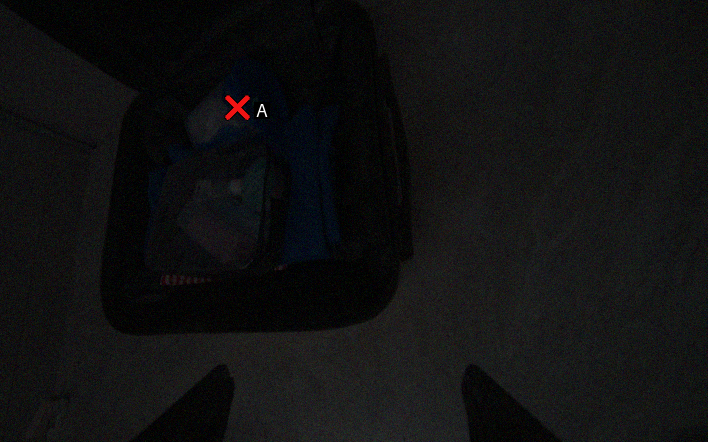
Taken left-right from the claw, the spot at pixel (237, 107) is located 12 cm left.
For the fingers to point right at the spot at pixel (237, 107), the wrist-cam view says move up.
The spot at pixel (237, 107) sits 30 cm from the camera.
